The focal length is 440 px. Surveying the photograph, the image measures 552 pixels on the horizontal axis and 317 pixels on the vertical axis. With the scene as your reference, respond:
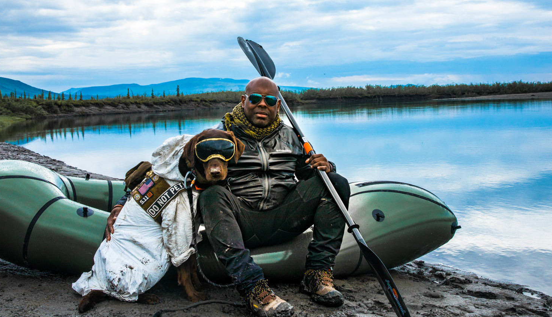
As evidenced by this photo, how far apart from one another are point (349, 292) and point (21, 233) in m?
2.18

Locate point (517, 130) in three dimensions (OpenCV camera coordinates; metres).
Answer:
(7.10, -0.82, 12.87)

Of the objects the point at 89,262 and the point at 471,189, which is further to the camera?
the point at 471,189

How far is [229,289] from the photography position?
2.90 metres

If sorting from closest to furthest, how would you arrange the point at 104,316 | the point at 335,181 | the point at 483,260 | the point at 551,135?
the point at 104,316, the point at 335,181, the point at 483,260, the point at 551,135

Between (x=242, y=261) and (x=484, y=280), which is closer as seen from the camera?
(x=242, y=261)

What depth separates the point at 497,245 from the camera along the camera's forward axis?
4.15 meters

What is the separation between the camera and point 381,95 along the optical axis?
140 ft

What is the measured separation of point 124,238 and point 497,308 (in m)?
2.33

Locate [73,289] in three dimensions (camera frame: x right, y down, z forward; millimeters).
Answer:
(-1253, 815, 2775)

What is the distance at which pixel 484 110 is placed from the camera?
22035 mm

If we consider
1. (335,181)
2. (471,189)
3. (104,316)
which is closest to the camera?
(104,316)

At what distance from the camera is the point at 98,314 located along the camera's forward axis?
244cm

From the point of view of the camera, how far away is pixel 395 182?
3.56 meters

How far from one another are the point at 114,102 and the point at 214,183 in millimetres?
35207

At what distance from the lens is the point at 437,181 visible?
6888 mm

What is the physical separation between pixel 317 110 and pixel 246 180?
90.2 feet

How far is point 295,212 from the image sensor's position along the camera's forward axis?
2865mm

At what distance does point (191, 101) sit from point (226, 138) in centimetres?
3758

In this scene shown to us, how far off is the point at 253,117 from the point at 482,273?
2209 millimetres

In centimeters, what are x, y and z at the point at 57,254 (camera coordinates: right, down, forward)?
(-143, 63, 294)

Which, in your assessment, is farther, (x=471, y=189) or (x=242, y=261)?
(x=471, y=189)

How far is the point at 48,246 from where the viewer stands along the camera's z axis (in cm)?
292
